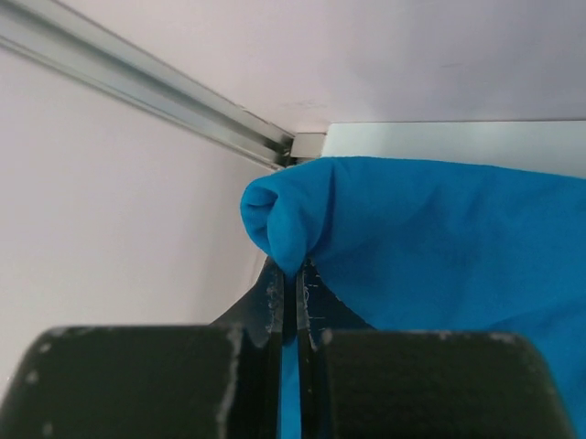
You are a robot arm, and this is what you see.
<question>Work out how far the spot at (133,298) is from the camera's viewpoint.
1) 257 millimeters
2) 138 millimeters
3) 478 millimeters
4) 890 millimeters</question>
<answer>1)</answer>
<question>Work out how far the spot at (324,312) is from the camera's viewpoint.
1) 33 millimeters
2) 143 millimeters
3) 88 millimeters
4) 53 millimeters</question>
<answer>3)</answer>
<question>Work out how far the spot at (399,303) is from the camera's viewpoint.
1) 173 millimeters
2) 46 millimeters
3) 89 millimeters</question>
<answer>1)</answer>
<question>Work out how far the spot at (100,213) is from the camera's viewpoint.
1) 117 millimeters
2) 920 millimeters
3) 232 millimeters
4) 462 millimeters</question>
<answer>3)</answer>
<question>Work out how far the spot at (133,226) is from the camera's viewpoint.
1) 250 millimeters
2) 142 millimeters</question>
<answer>1)</answer>
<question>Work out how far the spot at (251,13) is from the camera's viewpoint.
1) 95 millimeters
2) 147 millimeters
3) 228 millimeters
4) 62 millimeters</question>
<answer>2)</answer>
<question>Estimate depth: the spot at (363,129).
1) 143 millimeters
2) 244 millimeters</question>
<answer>2)</answer>
